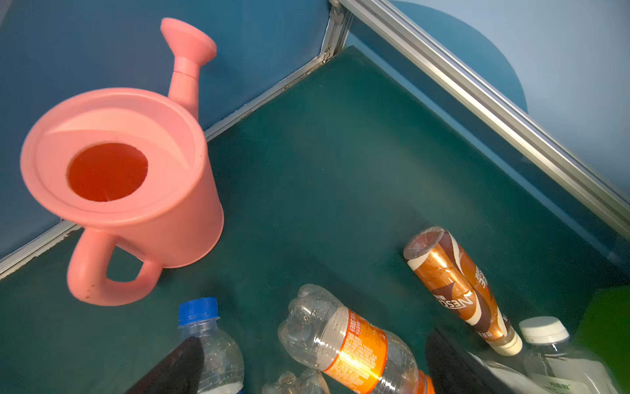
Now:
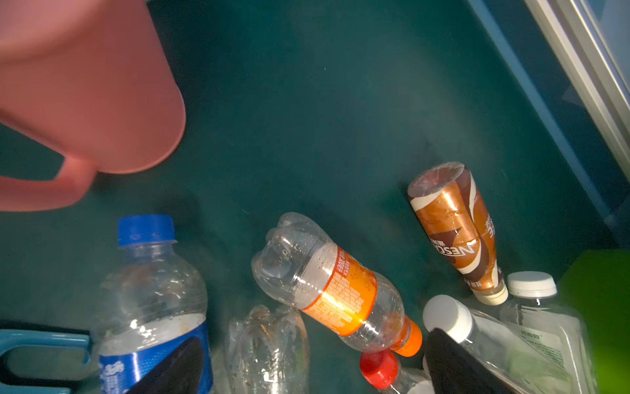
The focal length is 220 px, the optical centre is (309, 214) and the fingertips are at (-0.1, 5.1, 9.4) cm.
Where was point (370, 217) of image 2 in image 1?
[375, 279]
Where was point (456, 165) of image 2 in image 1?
[438, 229]
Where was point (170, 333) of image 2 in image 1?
out of view
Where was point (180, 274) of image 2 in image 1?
[221, 346]
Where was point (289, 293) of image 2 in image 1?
[312, 355]
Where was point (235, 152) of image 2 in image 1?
[260, 240]
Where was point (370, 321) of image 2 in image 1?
[386, 377]
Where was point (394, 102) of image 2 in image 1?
[381, 185]
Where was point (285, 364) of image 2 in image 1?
out of view
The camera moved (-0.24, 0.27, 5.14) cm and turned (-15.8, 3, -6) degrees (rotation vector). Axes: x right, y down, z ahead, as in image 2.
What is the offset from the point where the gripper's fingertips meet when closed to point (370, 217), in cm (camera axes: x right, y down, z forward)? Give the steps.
Same point in image 1: (375, 279)
Lens distortion: small, but non-square pixels can throw off triangulation
Depth by eye ≈ 23.7 cm
Right of the camera = (x - centre x) * depth / focal length = (370 - 309) * 23.7 / 220 = 6.6 cm
Down from the camera = (y - centre y) * depth / focal length = (217 - 214) * 23.7 / 220 = 0.3 cm
From the fingertips = (right, down, depth) - fingertips = (6.6, 0.3, 23.7) - (-0.1, 5.1, 9.4) = (6.7, -4.8, 14.3) cm
If I closed now, would that point be between the fingertips? no
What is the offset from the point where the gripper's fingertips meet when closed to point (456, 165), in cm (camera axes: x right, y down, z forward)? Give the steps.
Same point in image 1: (438, 229)
Lens distortion: small
Without the rotation = (438, 229) rotated by (15.8, -3, 6) degrees = (425, 181)
Disparity in x = 425 - 456 = -31 px
Pixels from centre = 425 - 309 = 116 px
Depth = (focal length * move right - pixels from centre * move ahead) / disparity = (220 * (-0.24) - 116 * 5.14) / (-31) = (-52.8 - 596.24) / (-31) = -649.04 / (-31) = 20.9 cm
Right of the camera ≈ 14.0 cm
Down from the camera ≈ -4.4 cm
From the fingertips = (right, down, depth) - fingertips = (14.0, -4.4, 20.9) - (-0.1, 5.1, 9.4) = (14.1, -9.5, 11.5) cm
If I closed now, would that point be between the fingertips? no
